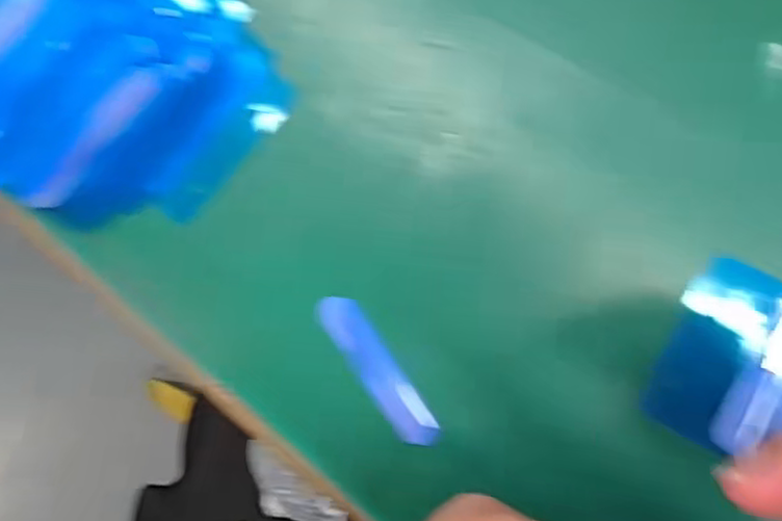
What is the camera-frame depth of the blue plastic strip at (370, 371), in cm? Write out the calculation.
Edges: (327, 297), (428, 446)
Actual size across the line of sight ≈ 5.6 cm
Apparent size = √((428 - 327)² + (446 - 297)²) = 180 px
Focal length ≈ 700 px
Distance from the camera = focal length × actual size / apparent size = 700 × 5.6 / 180 = 21.8 cm
